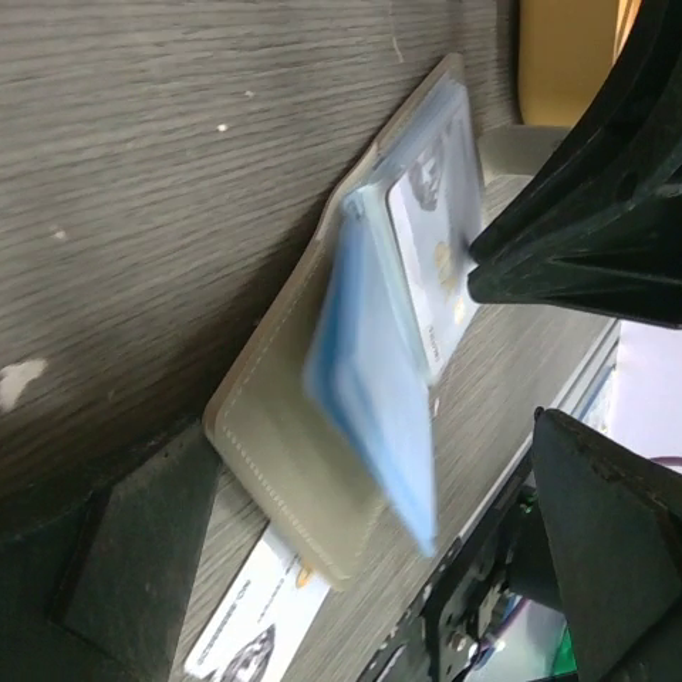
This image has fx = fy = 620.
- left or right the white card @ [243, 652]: left
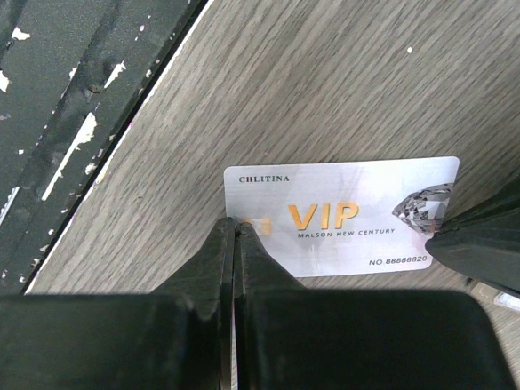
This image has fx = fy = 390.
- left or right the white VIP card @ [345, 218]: right
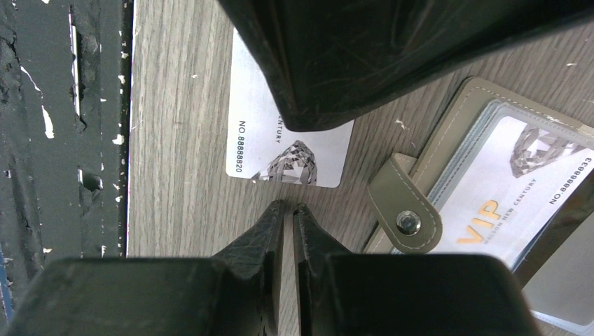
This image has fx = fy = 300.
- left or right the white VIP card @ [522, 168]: right
